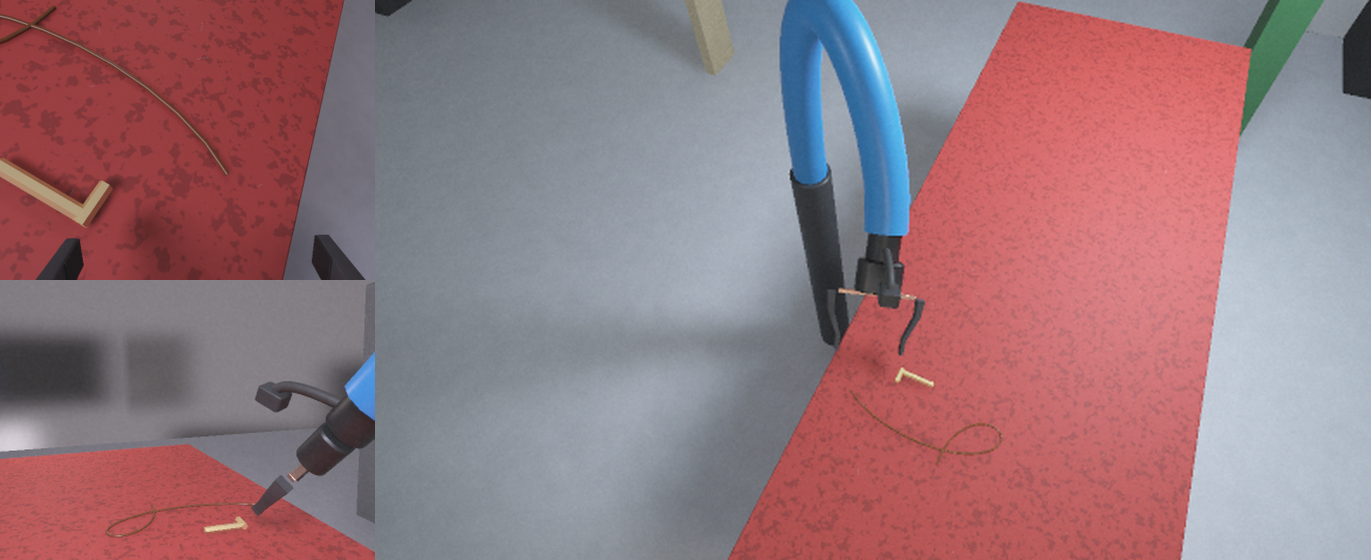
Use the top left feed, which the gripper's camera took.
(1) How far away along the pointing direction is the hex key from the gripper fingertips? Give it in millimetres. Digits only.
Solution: 34
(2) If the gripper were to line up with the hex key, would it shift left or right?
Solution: left
